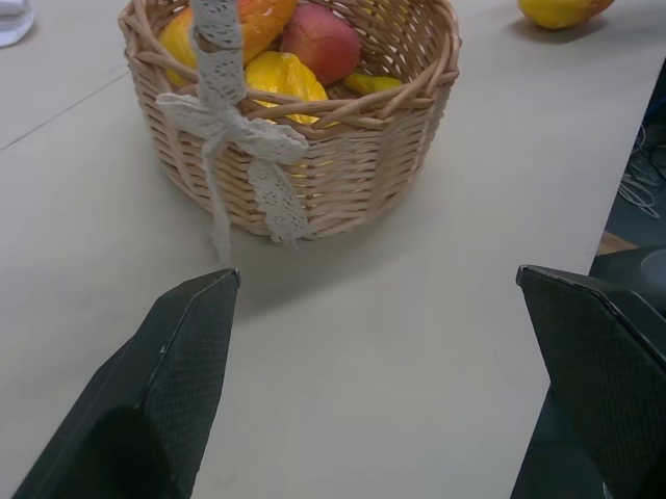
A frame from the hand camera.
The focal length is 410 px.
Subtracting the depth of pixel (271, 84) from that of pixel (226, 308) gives -6 inches.
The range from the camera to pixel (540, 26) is 18 inches.
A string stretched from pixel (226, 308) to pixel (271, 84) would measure 8 inches.
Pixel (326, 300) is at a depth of 10 inches.
